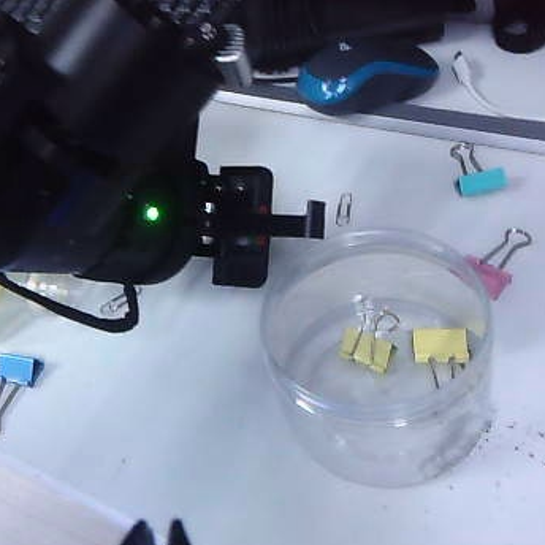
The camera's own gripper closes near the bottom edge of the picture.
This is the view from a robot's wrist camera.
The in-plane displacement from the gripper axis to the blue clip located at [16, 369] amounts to 11.8 centimetres to the left and 19.0 centimetres down.
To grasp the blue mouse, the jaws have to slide right.
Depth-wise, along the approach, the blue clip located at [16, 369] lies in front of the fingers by 24.9 centimetres.
